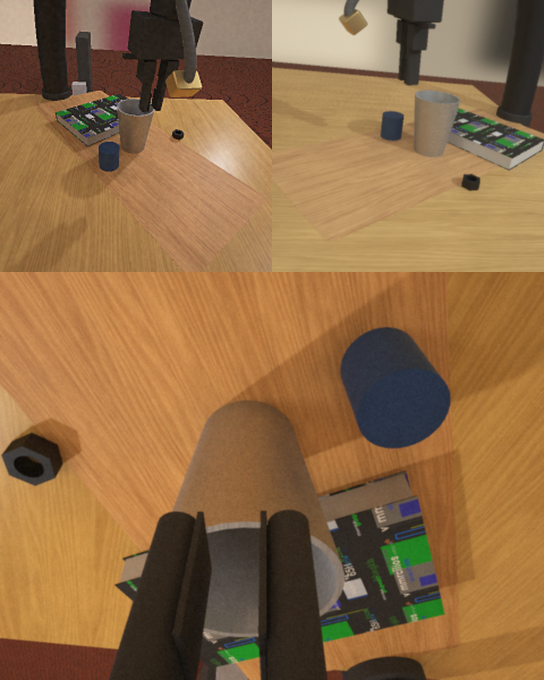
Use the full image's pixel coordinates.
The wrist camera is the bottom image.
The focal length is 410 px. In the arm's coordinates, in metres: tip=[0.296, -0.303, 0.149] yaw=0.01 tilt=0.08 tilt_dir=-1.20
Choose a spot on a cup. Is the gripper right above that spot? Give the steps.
Cup: pixel (233, 494)
Going straight down, the gripper lands at: (242, 344)
Offset right in the picture: about -0.003 m
Offset up in the picture: about -0.022 m
Picture right, in the arm's axes = (cos(yaw), sin(yaw)) = (cos(0.01), sin(0.01)) = (1.000, 0.010)
Picture up, in the arm's axes = (-sin(yaw), cos(yaw)) = (-0.010, 1.000)
Move = offset right * picture right + offset up * picture up = -0.003 * (1.000, 0.010) + (-0.022) * (-0.010, 1.000) = (-0.003, -0.022) m
New position = tip + move = (0.296, -0.303) + (-0.003, -0.022) = (0.293, -0.325) m
Distance to move = sqrt((-0.003)^2 + (-0.022)^2) = 0.022 m
Lined up (within 0.02 m)? 0.022 >= 0.02, so no
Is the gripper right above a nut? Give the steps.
Nut: pixel (29, 467)
Going straight down, the gripper lands at: (242, 344)
Offset right in the picture: about -0.131 m
Offset up in the picture: about -0.069 m
Picture right, in the arm's axes = (cos(yaw), sin(yaw)) = (cos(0.01), sin(0.01)) = (1.000, 0.010)
Picture up, in the arm's axes = (-sin(yaw), cos(yaw)) = (-0.010, 1.000)
Move = offset right * picture right + offset up * picture up = -0.131 * (1.000, 0.010) + (-0.069) * (-0.010, 1.000) = (-0.130, -0.070) m
New position = tip + move = (0.296, -0.303) + (-0.130, -0.070) = (0.166, -0.373) m
Distance to move = sqrt((-0.130)^2 + (-0.070)^2) = 0.148 m
Lined up (within 0.02 m)? 0.148 >= 0.02, so no
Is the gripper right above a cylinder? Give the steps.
Cylinder: pixel (393, 388)
Going straight down, the gripper lands at: (242, 344)
Offset right in the picture: about 0.065 m
Offset up in the picture: about -0.003 m
Picture right, in the arm's axes = (cos(yaw), sin(yaw)) = (cos(0.01), sin(0.01)) = (1.000, 0.010)
Picture up, in the arm's axes = (-sin(yaw), cos(yaw)) = (-0.010, 1.000)
Move = offset right * picture right + offset up * picture up = 0.065 * (1.000, 0.010) + (-0.003) * (-0.010, 1.000) = (0.065, -0.002) m
New position = tip + move = (0.296, -0.303) + (0.065, -0.002) = (0.361, -0.305) m
Distance to move = sqrt(0.065^2 + (-0.002)^2) = 0.065 m
Lined up (within 0.02 m)? 0.065 >= 0.02, so no
